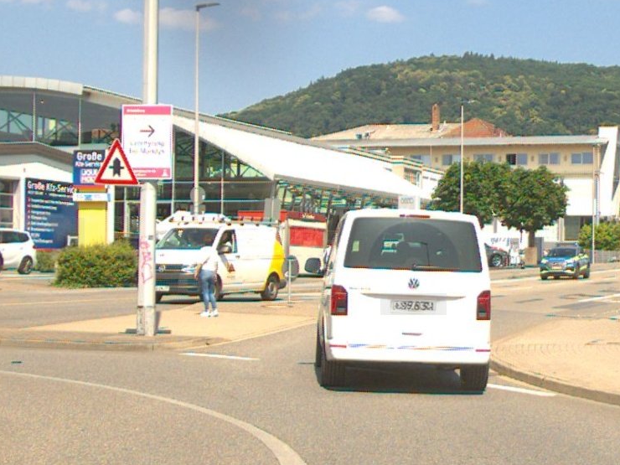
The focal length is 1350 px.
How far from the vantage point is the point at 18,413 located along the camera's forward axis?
1155 centimetres

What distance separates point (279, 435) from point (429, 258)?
4150 mm

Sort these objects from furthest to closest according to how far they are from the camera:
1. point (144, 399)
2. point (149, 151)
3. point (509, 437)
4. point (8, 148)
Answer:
point (8, 148) → point (149, 151) → point (144, 399) → point (509, 437)

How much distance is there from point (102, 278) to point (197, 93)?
827 centimetres

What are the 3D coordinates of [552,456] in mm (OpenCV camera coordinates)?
(1836, 1620, 10117)

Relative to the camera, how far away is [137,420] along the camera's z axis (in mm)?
11341

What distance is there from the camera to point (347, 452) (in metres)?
10.1

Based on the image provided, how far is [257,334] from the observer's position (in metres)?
25.2

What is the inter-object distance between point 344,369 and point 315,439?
13.9ft

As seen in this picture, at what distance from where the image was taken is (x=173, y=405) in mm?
12685

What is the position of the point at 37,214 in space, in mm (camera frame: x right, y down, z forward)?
(-11854, -744, 61171)

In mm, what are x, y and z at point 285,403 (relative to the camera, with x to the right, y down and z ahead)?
(-238, 1610, 13476)

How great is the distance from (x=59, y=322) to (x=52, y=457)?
1834 cm

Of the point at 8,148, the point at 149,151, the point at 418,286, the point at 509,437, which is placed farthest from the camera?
the point at 8,148

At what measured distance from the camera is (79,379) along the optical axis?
15.4 meters

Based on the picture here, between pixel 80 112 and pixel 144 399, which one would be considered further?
pixel 80 112

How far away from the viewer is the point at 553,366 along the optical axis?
57.0 ft

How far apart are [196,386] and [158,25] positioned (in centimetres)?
985

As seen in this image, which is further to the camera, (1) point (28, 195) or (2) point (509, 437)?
(1) point (28, 195)

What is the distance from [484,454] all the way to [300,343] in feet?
44.7

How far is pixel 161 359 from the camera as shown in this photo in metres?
19.0

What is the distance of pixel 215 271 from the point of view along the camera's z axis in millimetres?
29168

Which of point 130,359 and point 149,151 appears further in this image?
point 149,151
